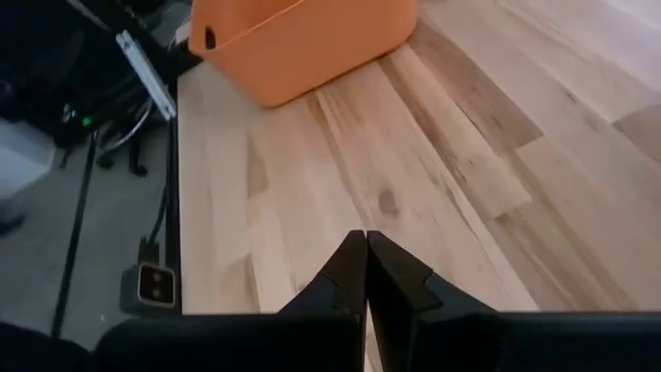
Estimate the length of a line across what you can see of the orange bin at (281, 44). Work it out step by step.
Physical size: about 22.1 cm
Edges: (194, 53), (383, 53)
Size in the image = 383 - 194 = 189 px
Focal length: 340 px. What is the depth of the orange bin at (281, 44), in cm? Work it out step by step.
Distance = focal length * physical size / size in the image = 340 * 22.1 / 189 = 39.8 cm
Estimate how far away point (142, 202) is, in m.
1.92
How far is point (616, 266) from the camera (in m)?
0.23
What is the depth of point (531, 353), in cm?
3.6
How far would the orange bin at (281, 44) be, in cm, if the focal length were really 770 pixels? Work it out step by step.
Distance = focal length * physical size / size in the image = 770 * 22.1 / 189 = 90.0 cm
